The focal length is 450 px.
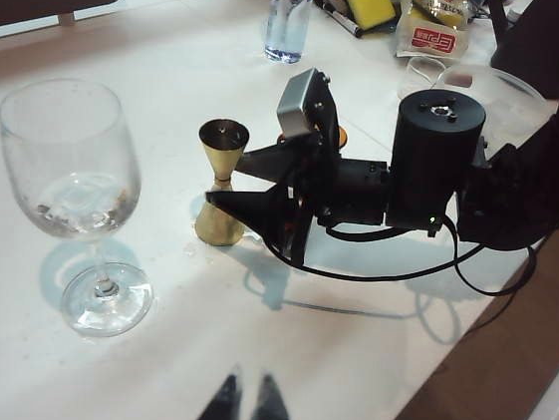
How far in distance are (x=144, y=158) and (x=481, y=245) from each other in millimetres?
368

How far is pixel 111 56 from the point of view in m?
0.649

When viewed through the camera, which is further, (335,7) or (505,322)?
(505,322)

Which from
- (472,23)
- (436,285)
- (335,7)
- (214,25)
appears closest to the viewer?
(436,285)

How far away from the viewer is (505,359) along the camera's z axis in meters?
1.276

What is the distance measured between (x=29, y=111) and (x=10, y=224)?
211 mm

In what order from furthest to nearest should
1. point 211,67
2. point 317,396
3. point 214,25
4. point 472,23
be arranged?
1. point 472,23
2. point 214,25
3. point 211,67
4. point 317,396

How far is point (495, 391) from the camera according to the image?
1.209 m

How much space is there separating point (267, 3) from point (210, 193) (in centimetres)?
58.0

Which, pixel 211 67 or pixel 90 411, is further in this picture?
pixel 211 67

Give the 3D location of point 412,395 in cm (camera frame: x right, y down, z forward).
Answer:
(11.2, 15.7, 38.1)

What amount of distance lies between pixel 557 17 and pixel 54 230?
30.23 inches

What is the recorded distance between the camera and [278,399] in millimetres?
365

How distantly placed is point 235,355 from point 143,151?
0.271 m

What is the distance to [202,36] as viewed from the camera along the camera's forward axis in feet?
2.386

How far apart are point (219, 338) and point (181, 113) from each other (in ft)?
1.039

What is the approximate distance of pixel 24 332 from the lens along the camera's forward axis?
37.3 centimetres

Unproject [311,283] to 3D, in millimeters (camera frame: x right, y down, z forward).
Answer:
(31, 73, 444)

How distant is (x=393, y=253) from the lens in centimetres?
48.5

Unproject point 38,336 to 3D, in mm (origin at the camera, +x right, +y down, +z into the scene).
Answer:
(-194, 102, 372)

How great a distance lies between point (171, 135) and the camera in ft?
1.832

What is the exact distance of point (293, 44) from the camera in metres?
0.696

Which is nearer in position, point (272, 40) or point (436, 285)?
point (436, 285)
